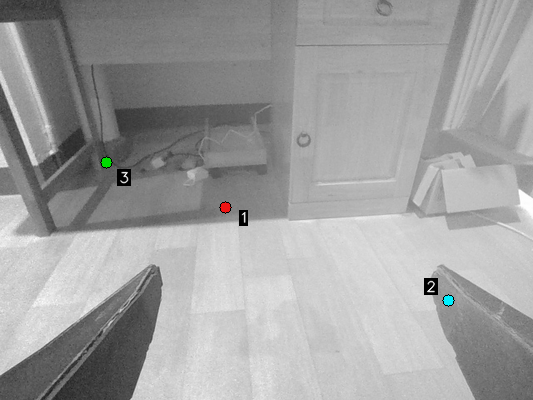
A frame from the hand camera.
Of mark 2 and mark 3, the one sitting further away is mark 3.
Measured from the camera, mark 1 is 1158 mm away.
